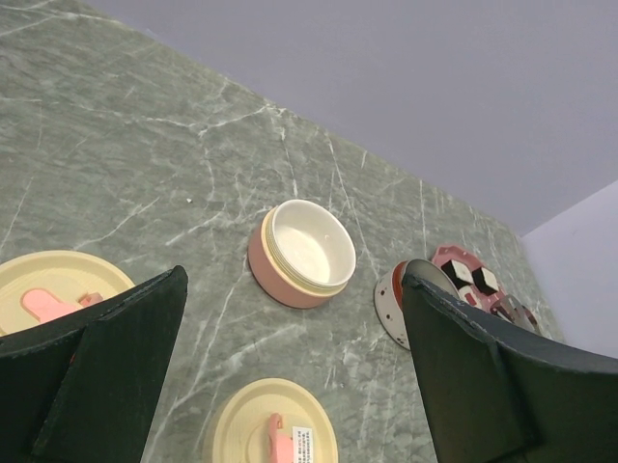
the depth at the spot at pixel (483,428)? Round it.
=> 3 inches
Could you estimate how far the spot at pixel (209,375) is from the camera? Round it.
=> 13 inches
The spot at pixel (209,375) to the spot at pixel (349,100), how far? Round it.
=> 20 inches
